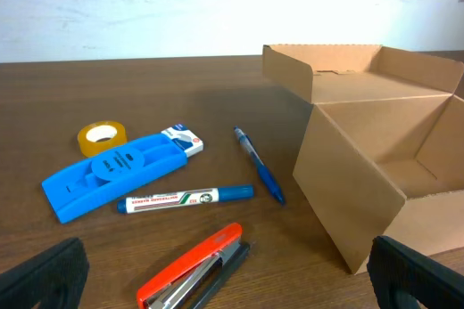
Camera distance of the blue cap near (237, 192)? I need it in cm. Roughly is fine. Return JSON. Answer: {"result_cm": 31}
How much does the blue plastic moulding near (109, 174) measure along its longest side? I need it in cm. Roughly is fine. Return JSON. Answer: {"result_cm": 17}
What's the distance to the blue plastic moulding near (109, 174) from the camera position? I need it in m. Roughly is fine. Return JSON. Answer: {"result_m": 0.29}
